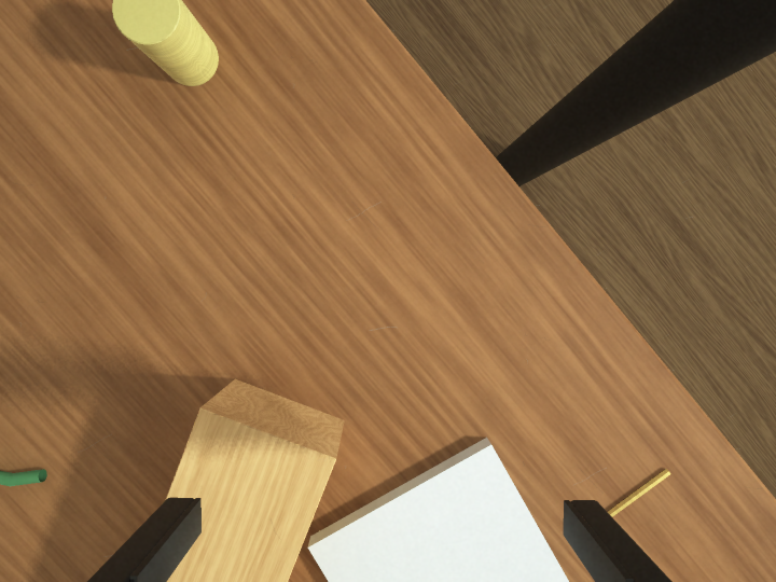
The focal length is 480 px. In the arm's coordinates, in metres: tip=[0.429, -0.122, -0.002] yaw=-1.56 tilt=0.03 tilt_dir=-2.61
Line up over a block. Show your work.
Block: at (253, 483)
Going straight down, the gripper lands at: (380, 413)
Gap right in the image: about -0.046 m
Gap up in the image: about -0.013 m
Image right, in the arm's axes = (cos(yaw), sin(yaw)) = (cos(-1.56), sin(-1.56)) = (0.011, -1.000)
Image up, in the arm's axes = (-sin(yaw), cos(yaw)) = (1.000, 0.011)
Move = gap right * image right + gap up * image up = -0.046 * (0.011, -1.000) + (-0.013) * (1.000, 0.011) = (-0.014, 0.046) m
New position = tip + move = (0.429, -0.122) + (-0.014, 0.046) = (0.415, -0.076) m
Length of the move = sqrt((-0.014)^2 + 0.046^2) = 0.048 m
Lined up to begin with (within 0.02 m)? 0.048 >= 0.02, so no
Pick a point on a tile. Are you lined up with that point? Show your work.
Tile: at (441, 530)
Going straight down, the gripper lands at: (380, 413)
Gap right in the image: about 0.027 m
Gap up in the image: about -0.050 m
Image right, in the arm's axes = (cos(yaw), sin(yaw)) = (cos(-1.56), sin(-1.56)) = (0.011, -1.000)
Image up, in the arm's axes = (-sin(yaw), cos(yaw)) = (1.000, 0.011)
Move = gap right * image right + gap up * image up = 0.027 * (0.011, -1.000) + (-0.050) * (1.000, 0.011) = (-0.050, -0.028) m
New position = tip + move = (0.429, -0.122) + (-0.050, -0.028) = (0.379, -0.150) m
Length of the move = sqrt((-0.050)^2 + (-0.028)^2) = 0.057 m
Lined up (within 0.02 m)? 0.057 >= 0.02, so no
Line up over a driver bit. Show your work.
Driver bit: at (639, 493)
Going straight down, the gripper lands at: (380, 413)
Gap right in the image: about 0.120 m
Gap up in the image: about -0.035 m
Image right, in the arm's axes = (cos(yaw), sin(yaw)) = (cos(-1.56), sin(-1.56)) = (0.011, -1.000)
Image up, in the arm's axes = (-sin(yaw), cos(yaw)) = (1.000, 0.011)
Move = gap right * image right + gap up * image up = 0.120 * (0.011, -1.000) + (-0.035) * (1.000, 0.011) = (-0.034, -0.120) m
New position = tip + move = (0.429, -0.122) + (-0.034, -0.120) = (0.395, -0.242) m
Length of the move = sqrt((-0.034)^2 + (-0.120)^2) = 0.125 m
Lined up to begin with (within 0.02 m)? 0.125 >= 0.02, so no
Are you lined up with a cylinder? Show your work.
Cylinder: at (168, 38)
Going straight down, the gripper lands at: (380, 413)
Gap right in the image: about -0.076 m
Gap up in the image: about 0.146 m
Image right, in the arm's axes = (cos(yaw), sin(yaw)) = (cos(-1.56), sin(-1.56)) = (0.011, -1.000)
Image up, in the arm's axes = (-sin(yaw), cos(yaw)) = (1.000, 0.011)
Move = gap right * image right + gap up * image up = -0.076 * (0.011, -1.000) + 0.146 * (1.000, 0.011) = (0.145, 0.078) m
New position = tip + move = (0.429, -0.122) + (0.145, 0.078) = (0.574, -0.044) m
Length of the move = sqrt(0.145^2 + 0.078^2) = 0.165 m
Lined up (within 0.02 m)? 0.165 >= 0.02, so no
